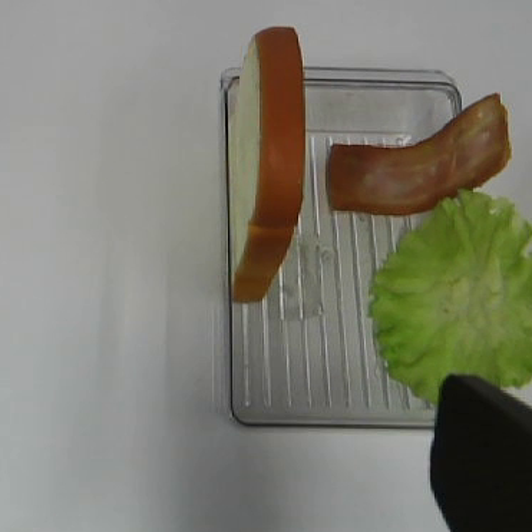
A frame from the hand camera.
the lettuce located at (459, 307) fingertip range - 29.9 centimeters
the tray located at (303, 353) left or right of hand - right
axial distance tip to the tray located at (303, 353) - 24.6 centimeters
